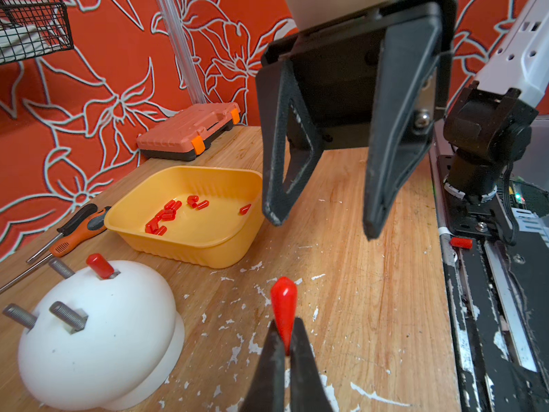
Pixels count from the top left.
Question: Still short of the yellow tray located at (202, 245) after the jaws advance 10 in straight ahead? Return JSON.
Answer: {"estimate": false}

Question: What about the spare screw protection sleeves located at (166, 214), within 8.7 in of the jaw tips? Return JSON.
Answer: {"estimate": false}

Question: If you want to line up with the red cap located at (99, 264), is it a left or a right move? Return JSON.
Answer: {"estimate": "left"}

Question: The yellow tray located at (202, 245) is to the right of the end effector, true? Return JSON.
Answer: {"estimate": false}

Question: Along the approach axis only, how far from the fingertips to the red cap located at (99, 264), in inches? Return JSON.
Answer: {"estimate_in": 3.6}

